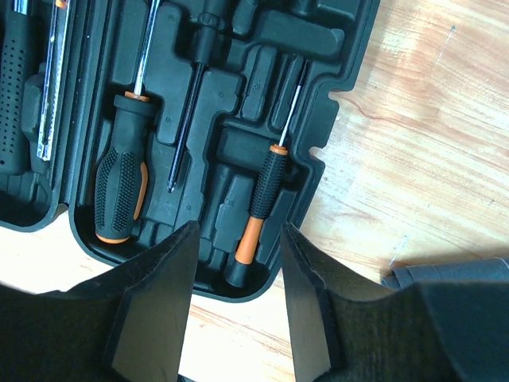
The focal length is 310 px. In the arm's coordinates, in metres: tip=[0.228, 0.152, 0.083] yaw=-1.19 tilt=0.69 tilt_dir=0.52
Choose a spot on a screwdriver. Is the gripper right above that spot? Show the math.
Screwdriver: pixel (271, 175)
Going straight down, the gripper lands at: (249, 207)
Gap right in the image ≈ 0.013 m
Gap up in the image ≈ 0.022 m
Image right, in the arm's axes = (cos(yaw), sin(yaw)) = (cos(-1.19), sin(-1.19)) = (0.372, -0.928)
Image up, in the arm's axes = (-sin(yaw), cos(yaw)) = (0.928, 0.372)
Move = gap right × image right + gap up × image up = 0.013 × (0.372, -0.928) + 0.022 × (0.928, 0.372) = (0.025, -0.004) m
Target = tip + move = (0.228, 0.152) + (0.025, -0.004) = (0.253, 0.148) m
Length of the move = √(0.025² + (-0.004)²) = 0.025 m
Lined up (within 0.02 m)? 0.025 ≥ 0.02, so no
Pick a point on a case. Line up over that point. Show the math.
Case: pixel (266, 41)
Going straight down, the gripper lands at: (249, 207)
Gap right in the image ≈ 0.008 m
Gap up in the image ≈ 0.100 m
Image right, in the arm's axes = (cos(yaw), sin(yaw)) = (cos(-1.19), sin(-1.19)) = (0.372, -0.928)
Image up, in the arm's axes = (-sin(yaw), cos(yaw)) = (0.928, 0.372)
Move = gap right × image right + gap up × image up = 0.008 × (0.372, -0.928) + 0.100 × (0.928, 0.372) = (0.096, 0.030) m
Target = tip + move = (0.228, 0.152) + (0.096, 0.030) = (0.324, 0.182) m
Length of the move = √(0.096² + 0.030²) = 0.101 m
Lined up before moving (within 0.02 m)? 0.101 ≥ 0.02, so no
